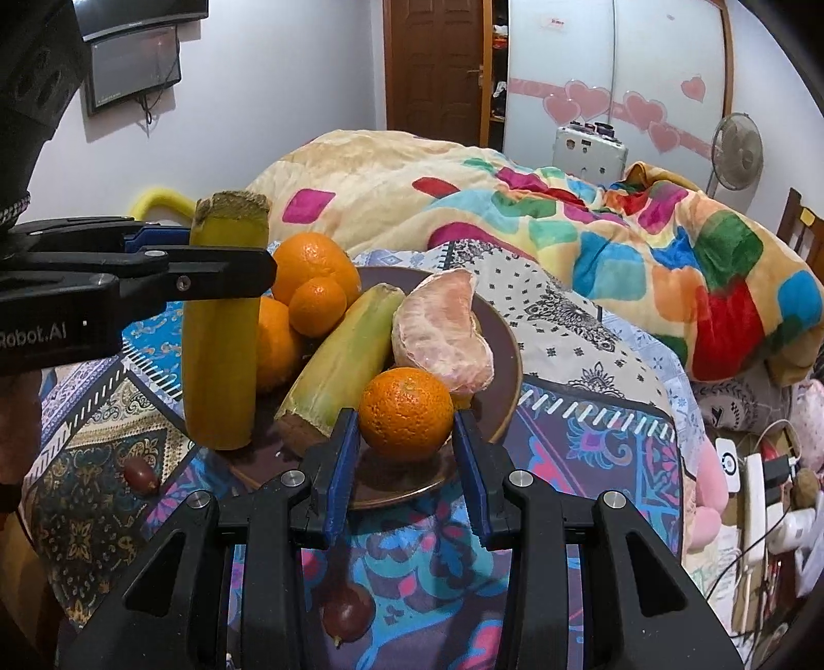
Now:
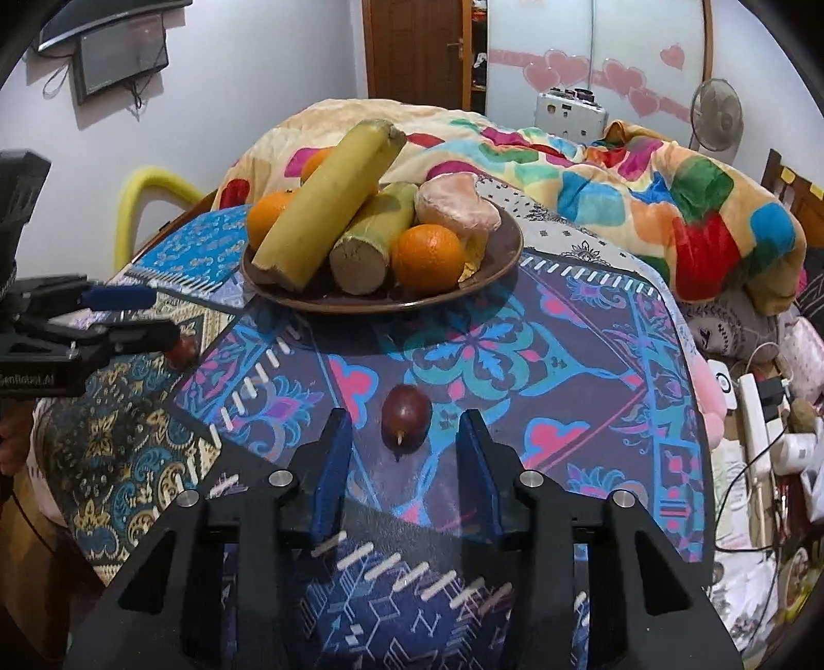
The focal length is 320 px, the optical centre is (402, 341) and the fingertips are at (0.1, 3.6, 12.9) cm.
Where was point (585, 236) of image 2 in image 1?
[600, 354]
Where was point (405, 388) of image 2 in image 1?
[348, 589]
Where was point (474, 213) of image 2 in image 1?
[460, 367]
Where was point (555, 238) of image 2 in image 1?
[565, 359]
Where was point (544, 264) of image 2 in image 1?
[545, 401]
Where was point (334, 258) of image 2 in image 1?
[279, 426]
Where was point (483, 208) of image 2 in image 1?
[474, 354]
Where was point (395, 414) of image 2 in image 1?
[335, 615]
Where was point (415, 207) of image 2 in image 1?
[391, 343]
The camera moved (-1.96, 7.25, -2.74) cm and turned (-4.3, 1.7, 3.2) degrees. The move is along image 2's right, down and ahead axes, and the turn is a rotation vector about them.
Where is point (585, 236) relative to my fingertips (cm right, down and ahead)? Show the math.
Match in image 1: (600, 354)
Lens distortion: too large to triangulate
Estimated depth: about 21.7 cm
Right of the camera: about 14.8 cm
Down from the camera: about -8.5 cm
Offset = (right, down, depth) - fingertips = (14.8, -8.5, 21.7) - (0.1, 3.6, 12.9) = (14.7, -12.1, 8.8) cm
Would the fingertips close on that exact spot? no
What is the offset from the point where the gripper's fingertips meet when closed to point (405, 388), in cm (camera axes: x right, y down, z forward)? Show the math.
Match in image 1: (348, 589)
Lens distortion: too large to triangulate
Estimated depth: about 12.6 cm
Right of the camera = (x - centre x) * depth / focal length = (405 - 402) * 12.6 / 320 = 0.1 cm
Down from the camera = (y - centre y) * depth / focal length = (388 - 341) * 12.6 / 320 = 1.9 cm
Offset = (right, down, depth) - fingertips = (0.1, 1.9, 12.6) - (0.1, 3.6, 12.9) = (0.0, -1.7, -0.3) cm
Would the fingertips close on that exact spot? no
